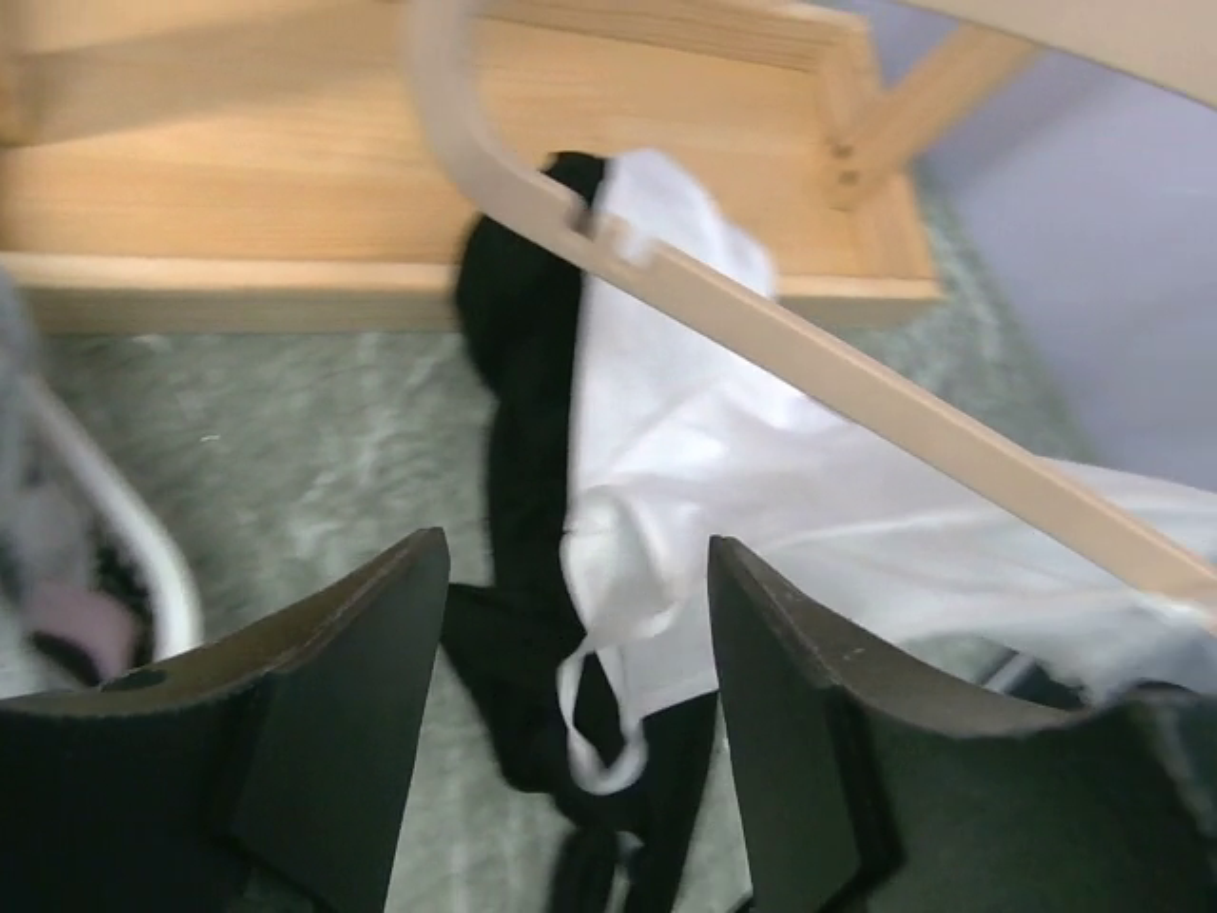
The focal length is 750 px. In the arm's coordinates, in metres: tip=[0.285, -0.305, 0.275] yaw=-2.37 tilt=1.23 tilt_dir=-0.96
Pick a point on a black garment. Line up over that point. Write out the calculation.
Black garment: at (508, 632)
Spot straight below the gripper: (394, 640)
Gap right in the image ≈ 0.052 m
Gap up in the image ≈ 0.004 m
Image right, in the arm's axes = (cos(yaw), sin(yaw)) = (cos(-2.37), sin(-2.37)) = (-0.717, -0.697)
Image up, in the arm's axes = (-sin(yaw), cos(yaw)) = (0.697, -0.717)
Move = gap right * image right + gap up * image up = 0.052 * (-0.717, -0.697) + 0.004 * (0.697, -0.717) = (-0.034, -0.039) m
Target = tip + move = (0.285, -0.305) + (-0.034, -0.039) = (0.251, -0.344) m
Length of the move = sqrt((-0.034)^2 + (-0.039)^2) = 0.052 m
Lined up before the move (within 0.02 m)? 0.052 >= 0.02, so no
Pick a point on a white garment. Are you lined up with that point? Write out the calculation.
White garment: at (695, 447)
Spot straight below the gripper: (394, 640)
Gap right in the image ≈ 0.141 m
Gap up in the image ≈ 0.104 m
Image right, in the arm's axes = (cos(yaw), sin(yaw)) = (cos(-2.37), sin(-2.37)) = (-0.717, -0.697)
Image up, in the arm's axes = (-sin(yaw), cos(yaw)) = (0.697, -0.717)
Move = gap right * image right + gap up * image up = 0.141 * (-0.717, -0.697) + 0.104 * (0.697, -0.717) = (-0.029, -0.173) m
Target = tip + move = (0.285, -0.305) + (-0.029, -0.173) = (0.256, -0.478) m
Length of the move = sqrt((-0.029)^2 + (-0.173)^2) = 0.175 m
Lined up (within 0.02 m)? 0.175 >= 0.02, so no
